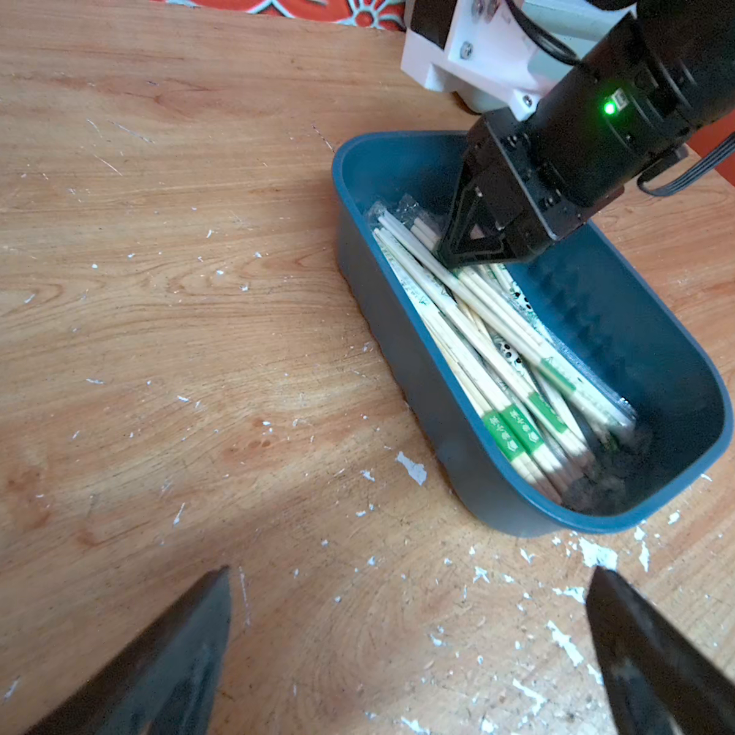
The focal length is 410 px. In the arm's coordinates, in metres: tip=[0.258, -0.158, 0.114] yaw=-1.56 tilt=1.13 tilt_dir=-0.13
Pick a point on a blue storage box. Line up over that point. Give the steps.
Blue storage box: at (593, 299)
Spot straight below the gripper: (338, 632)
Offset right in the picture ≈ 0.153 m
Offset up in the picture ≈ 0.181 m
Picture right, in the arm's axes = (cos(yaw), sin(yaw)) = (cos(-1.56), sin(-1.56)) = (0.011, -1.000)
Picture up, in the arm's axes = (-sin(yaw), cos(yaw)) = (1.000, 0.011)
Move = offset right × picture right + offset up × picture up = 0.153 × (0.011, -1.000) + 0.181 × (1.000, 0.011) = (0.183, -0.151) m
Goal = tip + move = (0.258, -0.158) + (0.183, -0.151) = (0.441, -0.309) m
Distance to move = √(0.183² + (-0.151)²) = 0.237 m
Lined up before the move (within 0.02 m)? 0.237 ≥ 0.02, so no
